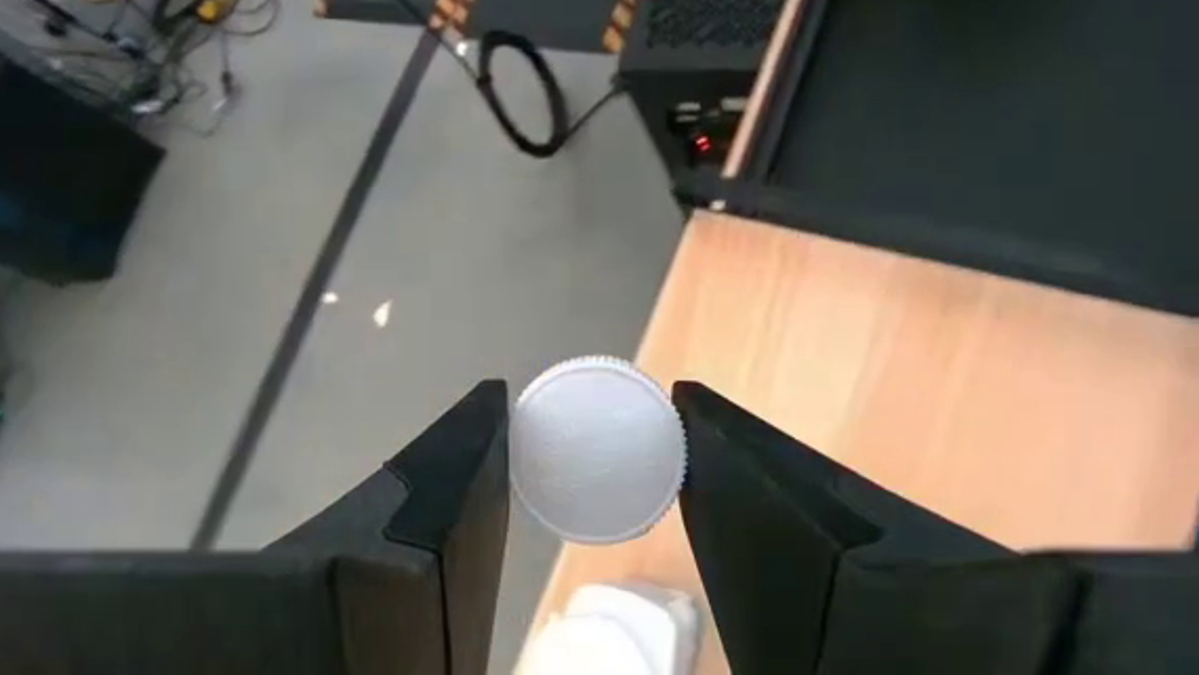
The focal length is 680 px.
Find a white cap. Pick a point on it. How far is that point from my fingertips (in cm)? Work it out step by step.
Where the fingertips would meet: at (594, 422), depth ~ 11.0 cm
White cap: at (598, 434), depth ~ 9.1 cm
Forward = object depth - fingertip depth = 9.1 - 11.0 = -1.9 cm
Right of the fingertips ~ -0.1 cm
Down from the fingertips ~ -0.2 cm
Distance = sqrt(forward**2 + right**2 + down**2) = sqrt((-1.9)**2 + (-0.1)**2 + (-0.2)**2) = 1.9 cm
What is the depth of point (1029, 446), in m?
0.24
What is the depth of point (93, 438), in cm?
181.2
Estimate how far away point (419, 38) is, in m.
1.78
